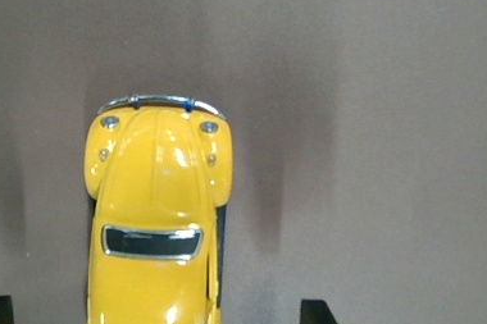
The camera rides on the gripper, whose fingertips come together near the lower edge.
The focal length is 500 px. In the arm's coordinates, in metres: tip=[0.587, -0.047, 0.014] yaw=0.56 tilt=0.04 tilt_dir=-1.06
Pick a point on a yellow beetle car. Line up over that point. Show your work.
Yellow beetle car: pixel (158, 169)
Going straight down, the gripper lands at: (161, 310)
Error right in the image ≈ 0.001 m
Error up in the image ≈ 0.050 m
Image right, in the arm's axes = (cos(yaw), sin(yaw)) = (cos(0.56), sin(0.56)) = (0.847, 0.531)
Image up, in the arm's axes = (-sin(yaw), cos(yaw)) = (-0.531, 0.847)
Move = error right × image right + error up × image up = 0.001 × (0.847, 0.531) + 0.050 × (-0.531, 0.847) = (-0.026, 0.043) m
Target = tip + move = (0.587, -0.047) + (-0.026, 0.043) = (0.561, -0.004) m
Length of the move = √((-0.026)² + 0.043²) = 0.050 m
Lined up before moving (within 0.02 m)? 0.050 ≥ 0.02, so no
